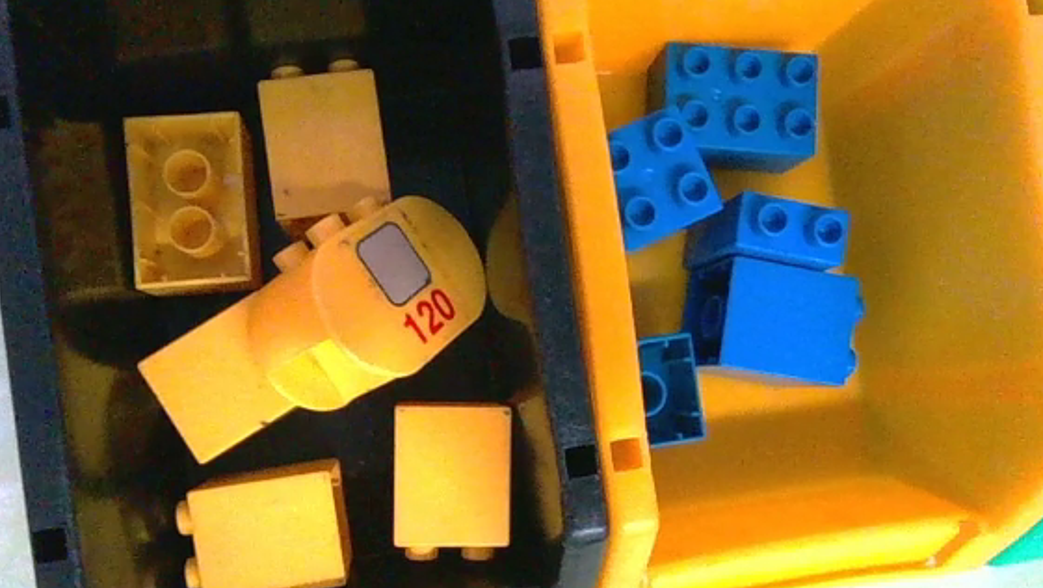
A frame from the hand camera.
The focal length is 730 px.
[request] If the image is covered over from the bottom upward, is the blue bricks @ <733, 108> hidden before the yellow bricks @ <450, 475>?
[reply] no
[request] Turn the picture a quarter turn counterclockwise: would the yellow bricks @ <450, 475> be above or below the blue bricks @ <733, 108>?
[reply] below
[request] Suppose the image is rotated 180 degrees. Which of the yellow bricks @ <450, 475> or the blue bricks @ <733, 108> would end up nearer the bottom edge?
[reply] the blue bricks
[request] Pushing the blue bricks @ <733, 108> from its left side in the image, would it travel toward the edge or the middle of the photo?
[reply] the edge
